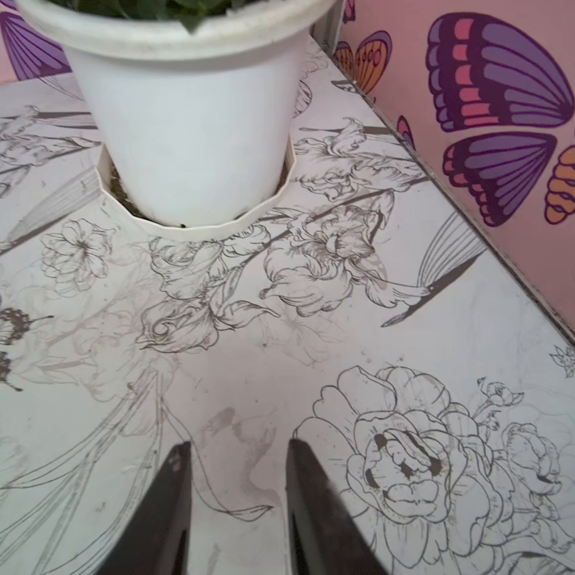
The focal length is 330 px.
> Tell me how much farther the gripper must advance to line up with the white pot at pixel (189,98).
0.116 m.
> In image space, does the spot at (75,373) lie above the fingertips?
Yes.
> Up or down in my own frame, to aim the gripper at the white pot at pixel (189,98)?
Up.
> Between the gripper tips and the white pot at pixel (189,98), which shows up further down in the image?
The gripper tips.
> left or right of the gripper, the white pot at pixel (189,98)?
Left.
